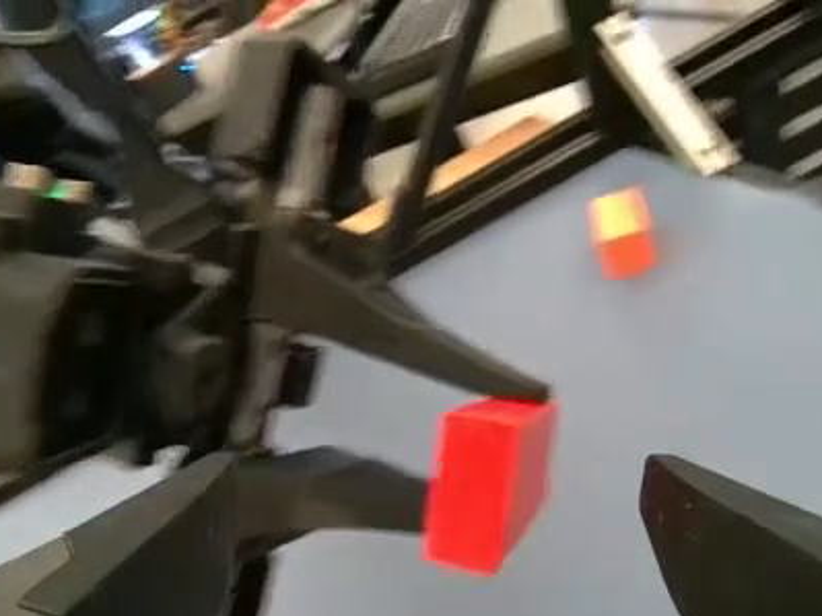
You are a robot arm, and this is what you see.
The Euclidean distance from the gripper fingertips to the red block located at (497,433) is 3.1cm.
